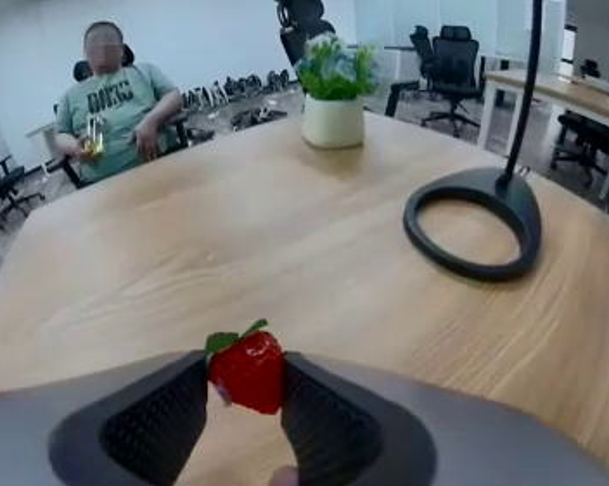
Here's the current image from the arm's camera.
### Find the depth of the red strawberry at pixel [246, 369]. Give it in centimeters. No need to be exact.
About 10 cm

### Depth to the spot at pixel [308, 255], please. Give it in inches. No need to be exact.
About 10 in

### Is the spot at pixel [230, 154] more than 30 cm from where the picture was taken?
Yes

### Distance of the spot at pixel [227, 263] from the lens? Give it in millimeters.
About 246 mm

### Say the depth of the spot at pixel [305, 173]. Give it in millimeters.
About 376 mm

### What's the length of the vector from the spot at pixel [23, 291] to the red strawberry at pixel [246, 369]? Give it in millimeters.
About 341 mm

